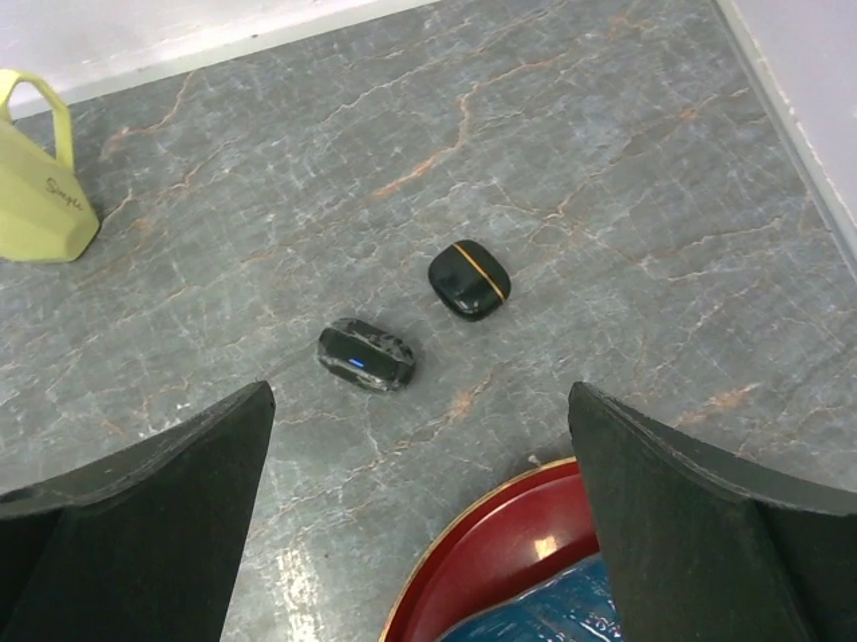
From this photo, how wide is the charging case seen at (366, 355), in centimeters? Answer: 3.8 cm
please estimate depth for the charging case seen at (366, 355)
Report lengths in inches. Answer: 13.0 in
